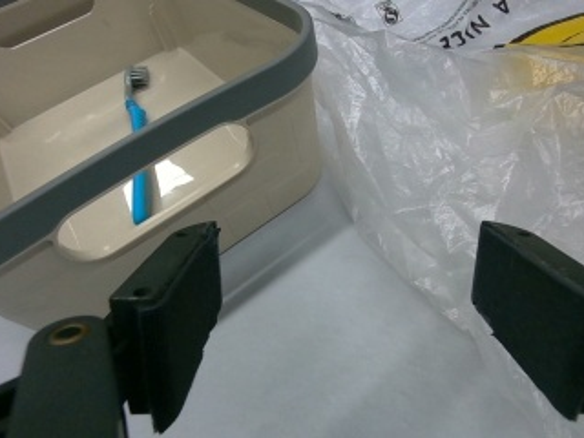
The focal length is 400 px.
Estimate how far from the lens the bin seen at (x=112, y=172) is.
0.146 meters
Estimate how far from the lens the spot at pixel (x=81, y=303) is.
0.177 meters
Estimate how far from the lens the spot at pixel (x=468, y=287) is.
0.177 meters
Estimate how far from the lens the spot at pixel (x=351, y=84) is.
0.285 meters
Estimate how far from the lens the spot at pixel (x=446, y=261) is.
0.187 meters
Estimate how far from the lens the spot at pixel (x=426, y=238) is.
0.197 meters
